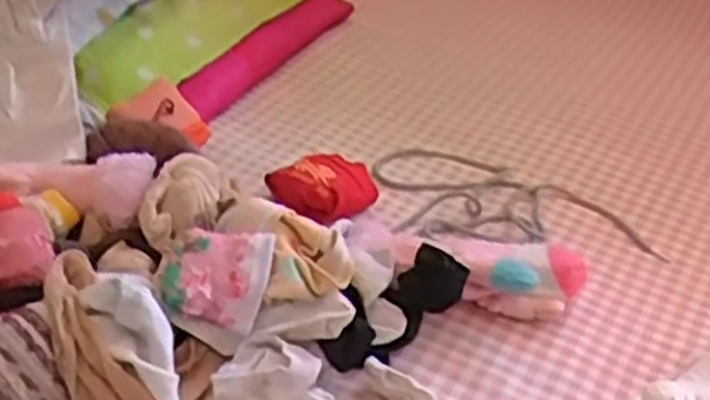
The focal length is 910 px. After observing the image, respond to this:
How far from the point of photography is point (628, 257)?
2.687 feet

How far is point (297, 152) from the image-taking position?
0.895 meters

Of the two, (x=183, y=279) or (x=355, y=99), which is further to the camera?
(x=355, y=99)

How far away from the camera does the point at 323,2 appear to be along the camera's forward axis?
3.413 ft

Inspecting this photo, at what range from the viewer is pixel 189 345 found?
61.8cm

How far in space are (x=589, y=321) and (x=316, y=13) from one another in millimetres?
482

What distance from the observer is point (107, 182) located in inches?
26.68

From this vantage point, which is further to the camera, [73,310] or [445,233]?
[445,233]

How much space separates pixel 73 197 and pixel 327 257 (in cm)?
20.2

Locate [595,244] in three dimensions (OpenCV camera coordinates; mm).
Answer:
(216, 40, 827)

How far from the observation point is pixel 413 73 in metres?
1.042

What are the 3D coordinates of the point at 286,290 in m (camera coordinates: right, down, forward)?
(-0.047, 0.062, 0.618)

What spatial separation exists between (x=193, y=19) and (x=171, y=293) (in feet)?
1.428

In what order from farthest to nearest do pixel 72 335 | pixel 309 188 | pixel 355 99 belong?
pixel 355 99, pixel 309 188, pixel 72 335

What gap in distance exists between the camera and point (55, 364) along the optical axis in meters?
0.561

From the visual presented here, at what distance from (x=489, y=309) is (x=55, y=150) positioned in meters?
0.369

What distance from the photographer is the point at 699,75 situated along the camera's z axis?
1.169 m

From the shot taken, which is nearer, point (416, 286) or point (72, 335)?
point (72, 335)

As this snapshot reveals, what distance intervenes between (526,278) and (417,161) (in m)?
0.235

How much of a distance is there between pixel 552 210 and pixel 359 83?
0.273 meters

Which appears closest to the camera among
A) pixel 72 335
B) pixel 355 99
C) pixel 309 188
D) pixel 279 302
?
pixel 72 335

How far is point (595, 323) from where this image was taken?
0.751 m

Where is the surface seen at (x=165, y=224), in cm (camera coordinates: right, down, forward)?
(-13.7, 1.8, 65.1)
